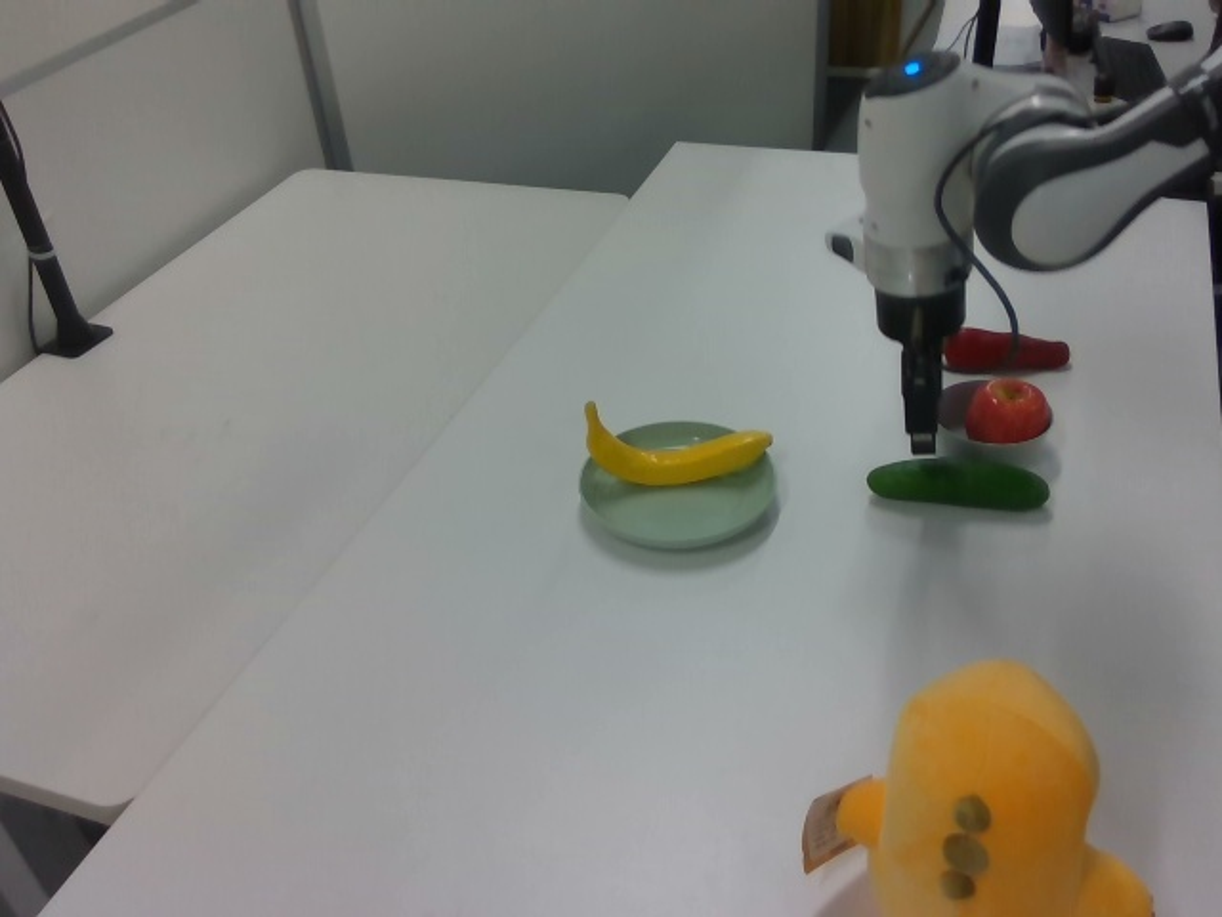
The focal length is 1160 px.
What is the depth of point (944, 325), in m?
0.981
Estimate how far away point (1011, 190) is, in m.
0.807
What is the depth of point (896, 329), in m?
0.992
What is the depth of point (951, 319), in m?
0.981
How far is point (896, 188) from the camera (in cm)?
89.5
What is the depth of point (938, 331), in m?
0.984
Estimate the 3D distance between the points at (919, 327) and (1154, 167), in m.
0.238
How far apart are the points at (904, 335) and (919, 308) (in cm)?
2.7
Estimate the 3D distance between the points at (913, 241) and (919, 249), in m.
0.008
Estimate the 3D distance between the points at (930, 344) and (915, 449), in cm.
11.3
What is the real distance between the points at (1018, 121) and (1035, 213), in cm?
8.6
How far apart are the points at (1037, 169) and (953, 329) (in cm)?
21.2
